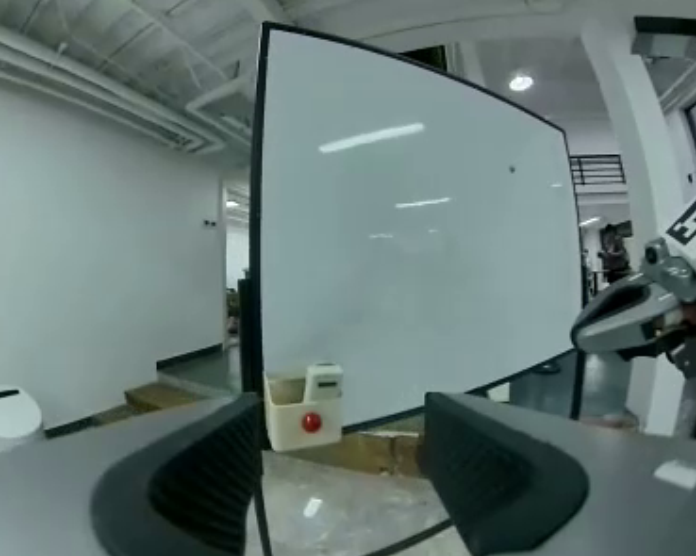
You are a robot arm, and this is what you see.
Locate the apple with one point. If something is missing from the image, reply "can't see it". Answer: can't see it
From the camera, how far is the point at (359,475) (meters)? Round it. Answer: 1.5
